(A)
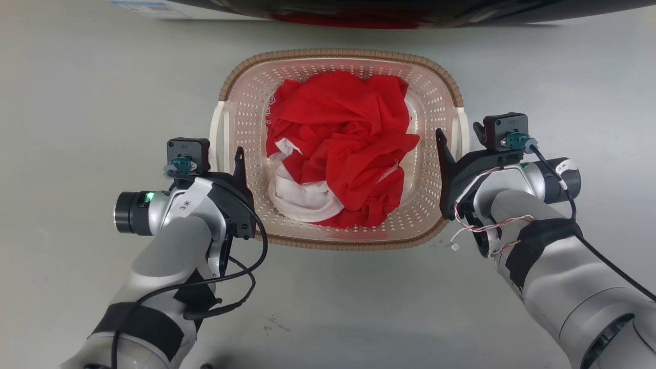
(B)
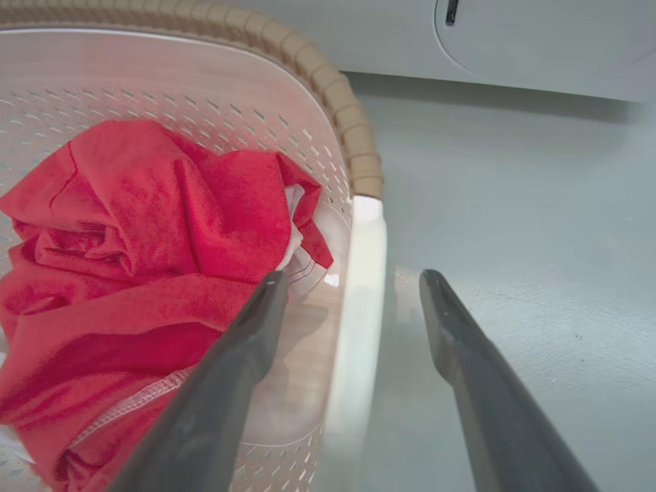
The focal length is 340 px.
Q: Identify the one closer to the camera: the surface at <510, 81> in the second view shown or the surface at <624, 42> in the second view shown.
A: the surface at <624, 42> in the second view shown
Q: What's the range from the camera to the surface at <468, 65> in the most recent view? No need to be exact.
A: 0.25 m
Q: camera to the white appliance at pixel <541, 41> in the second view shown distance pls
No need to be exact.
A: 0.21 m
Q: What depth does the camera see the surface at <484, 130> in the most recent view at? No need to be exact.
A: 0.29 m
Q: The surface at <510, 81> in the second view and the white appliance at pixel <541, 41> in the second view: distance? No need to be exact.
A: 0.04 m
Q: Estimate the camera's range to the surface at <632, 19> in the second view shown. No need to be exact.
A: 0.18 m
